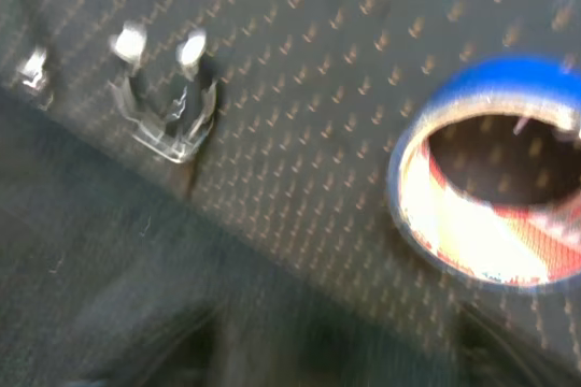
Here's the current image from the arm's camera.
- Quick one: in the image, is the black perforated pegboard at <332, 65> down or up from the tape roll at <448, 215>?
- up
- what side of the gripper is the tape roll at <448, 215> on, horizontally speaking, in this image?
- right
- Going by the photo, to move the tape roll at <448, 215> to where the black perforated pegboard at <332, 65> is, would you go right or left?
- left
